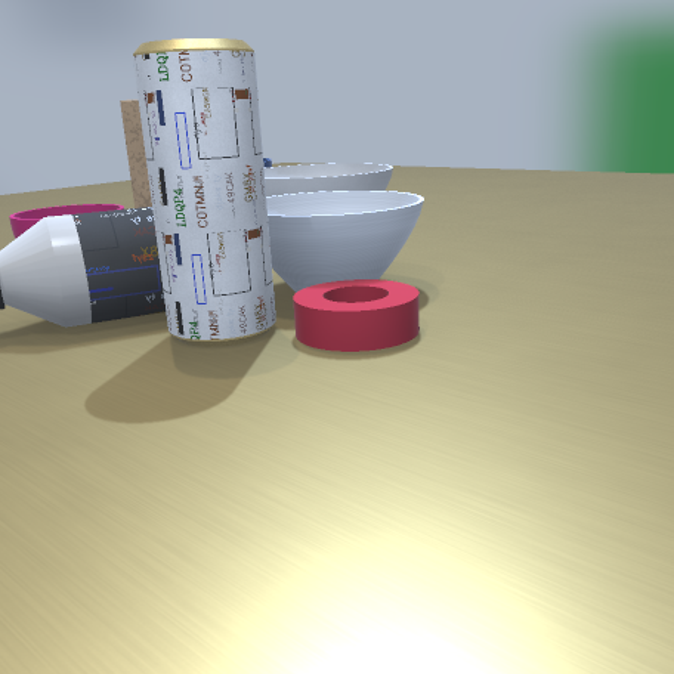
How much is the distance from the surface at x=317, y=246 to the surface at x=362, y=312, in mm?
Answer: around 75 millimetres
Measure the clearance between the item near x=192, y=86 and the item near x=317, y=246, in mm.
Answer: around 15 millimetres
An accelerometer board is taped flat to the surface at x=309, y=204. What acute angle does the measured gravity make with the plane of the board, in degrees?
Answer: around 20 degrees
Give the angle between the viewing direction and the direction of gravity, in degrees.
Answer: around 72 degrees
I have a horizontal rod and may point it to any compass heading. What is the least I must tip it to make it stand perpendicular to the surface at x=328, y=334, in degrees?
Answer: around 0 degrees
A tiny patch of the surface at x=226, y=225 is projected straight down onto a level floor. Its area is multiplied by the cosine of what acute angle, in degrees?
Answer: around 90 degrees
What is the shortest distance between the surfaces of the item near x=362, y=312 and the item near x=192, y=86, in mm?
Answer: around 11 millimetres
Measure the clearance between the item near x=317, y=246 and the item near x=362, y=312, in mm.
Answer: around 17 millimetres
